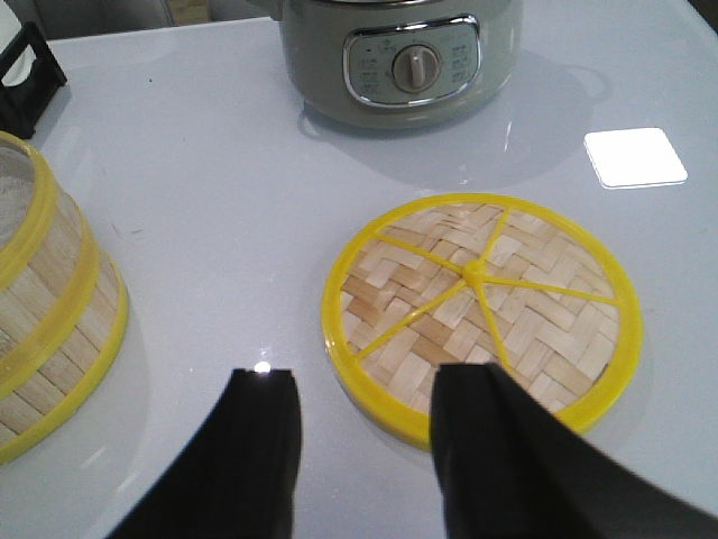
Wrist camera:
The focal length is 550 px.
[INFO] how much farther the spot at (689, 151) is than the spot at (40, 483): 14.2 cm
